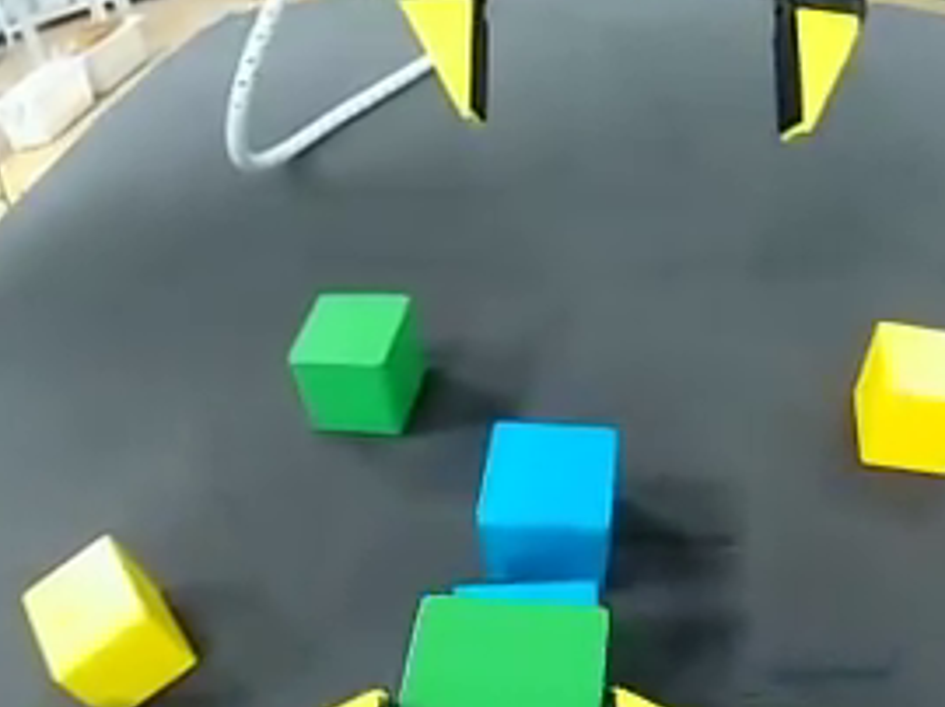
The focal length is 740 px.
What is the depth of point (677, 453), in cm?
20.8
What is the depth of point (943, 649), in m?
0.161
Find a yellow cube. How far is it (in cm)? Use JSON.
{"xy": [106, 635], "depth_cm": 14.9}
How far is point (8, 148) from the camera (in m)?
2.333
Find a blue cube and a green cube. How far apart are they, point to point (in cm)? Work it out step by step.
Blue cube: at (551, 474), depth ≈ 17.0 cm
Green cube: at (355, 355), depth ≈ 20.2 cm
Gap across the image ≈ 6.1 cm
Depth gap = 20.2 − 17.0 = 3.2 cm
Distance = √(gap across the image² + depth gap²) = √(6.1² + 3.2²) = 6.9 cm
